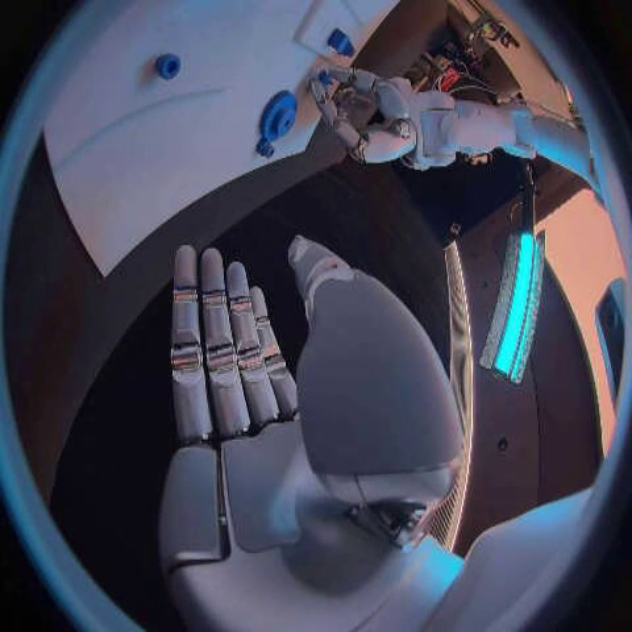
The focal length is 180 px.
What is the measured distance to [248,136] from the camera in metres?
0.166

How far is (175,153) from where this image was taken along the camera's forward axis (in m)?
0.103

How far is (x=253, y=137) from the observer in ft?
0.574

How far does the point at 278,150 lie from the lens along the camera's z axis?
9.79 inches

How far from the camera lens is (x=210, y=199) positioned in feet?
0.651

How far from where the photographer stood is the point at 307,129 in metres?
0.263

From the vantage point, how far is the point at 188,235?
0.201 metres
